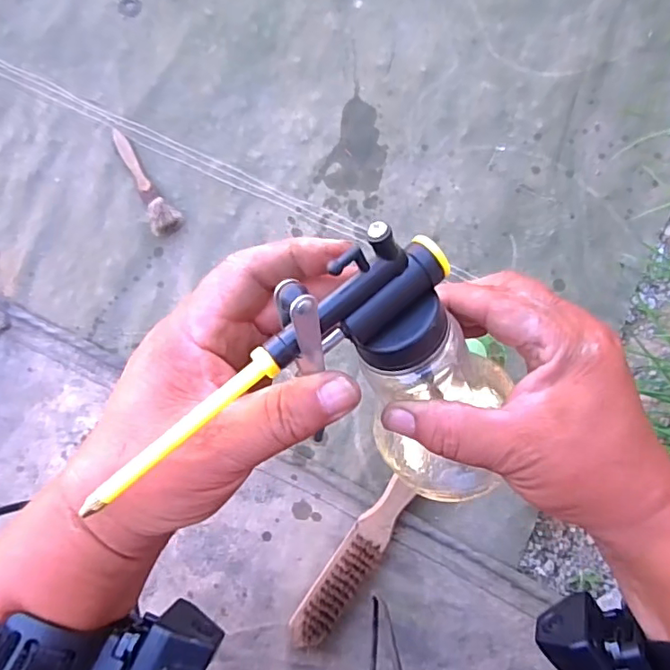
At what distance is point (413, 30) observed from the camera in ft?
2.32

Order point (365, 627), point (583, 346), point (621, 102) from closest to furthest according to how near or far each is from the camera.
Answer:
point (583, 346) → point (365, 627) → point (621, 102)

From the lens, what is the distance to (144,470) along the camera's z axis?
199 mm

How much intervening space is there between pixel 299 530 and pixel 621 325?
1.466 ft

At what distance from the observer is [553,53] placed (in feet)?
2.25

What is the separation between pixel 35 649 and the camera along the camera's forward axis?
0.22 meters

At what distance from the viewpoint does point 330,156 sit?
696mm

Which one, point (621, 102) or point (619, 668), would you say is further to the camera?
point (621, 102)

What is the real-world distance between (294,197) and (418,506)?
40.5cm

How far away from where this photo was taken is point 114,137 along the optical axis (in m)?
0.71

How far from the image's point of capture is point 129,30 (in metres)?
0.73

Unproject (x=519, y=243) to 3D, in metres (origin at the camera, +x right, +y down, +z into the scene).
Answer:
(0.227, -0.111, 0.652)

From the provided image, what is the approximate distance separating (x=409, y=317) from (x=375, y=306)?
0.051 feet

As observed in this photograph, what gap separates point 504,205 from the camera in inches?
26.04

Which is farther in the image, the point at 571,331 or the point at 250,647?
the point at 250,647

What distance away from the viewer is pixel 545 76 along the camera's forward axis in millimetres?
682

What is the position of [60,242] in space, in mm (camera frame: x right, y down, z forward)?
(-338, -114, 713)

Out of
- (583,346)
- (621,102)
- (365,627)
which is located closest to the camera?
(583,346)

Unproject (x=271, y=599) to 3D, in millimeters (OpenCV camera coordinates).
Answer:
(-69, 297, 617)

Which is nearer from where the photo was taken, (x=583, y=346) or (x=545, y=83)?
(x=583, y=346)

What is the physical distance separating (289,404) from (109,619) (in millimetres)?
130

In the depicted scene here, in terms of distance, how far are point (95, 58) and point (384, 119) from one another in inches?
14.95
